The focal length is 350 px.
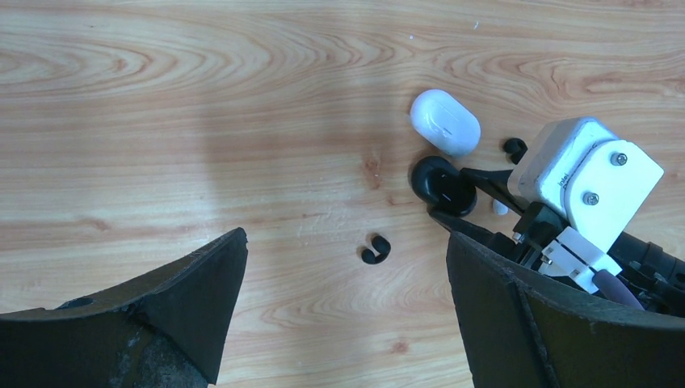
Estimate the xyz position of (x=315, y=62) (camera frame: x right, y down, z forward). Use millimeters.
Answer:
(-26, -107, 276)

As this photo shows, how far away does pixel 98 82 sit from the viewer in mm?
240

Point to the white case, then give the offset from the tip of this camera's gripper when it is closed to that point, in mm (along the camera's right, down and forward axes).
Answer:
(444, 122), offset (80, -79, 137)

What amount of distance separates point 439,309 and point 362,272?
91 millimetres

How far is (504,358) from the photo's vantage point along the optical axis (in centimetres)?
9.3

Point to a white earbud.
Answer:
(500, 206)

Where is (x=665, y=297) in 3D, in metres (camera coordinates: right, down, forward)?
(0.166, 0.053, 0.181)

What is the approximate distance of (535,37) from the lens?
1.071ft

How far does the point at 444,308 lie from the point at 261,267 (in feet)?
0.592

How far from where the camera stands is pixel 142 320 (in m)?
0.073

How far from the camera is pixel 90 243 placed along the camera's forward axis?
25.1 cm

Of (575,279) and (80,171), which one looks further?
(80,171)

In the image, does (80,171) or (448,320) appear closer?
(80,171)

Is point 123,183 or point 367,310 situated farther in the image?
point 367,310

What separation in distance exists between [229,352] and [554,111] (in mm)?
374

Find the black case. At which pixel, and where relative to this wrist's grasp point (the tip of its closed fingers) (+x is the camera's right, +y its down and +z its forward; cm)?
(439,184), offset (7.9, -2.8, 14.7)

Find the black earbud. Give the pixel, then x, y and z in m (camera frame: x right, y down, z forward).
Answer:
(374, 250), at (0.023, 0.047, 0.311)

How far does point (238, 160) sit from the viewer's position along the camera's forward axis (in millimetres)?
271

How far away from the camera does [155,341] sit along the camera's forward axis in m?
0.078

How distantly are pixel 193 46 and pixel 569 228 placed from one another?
271mm

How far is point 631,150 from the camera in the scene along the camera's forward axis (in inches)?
6.91
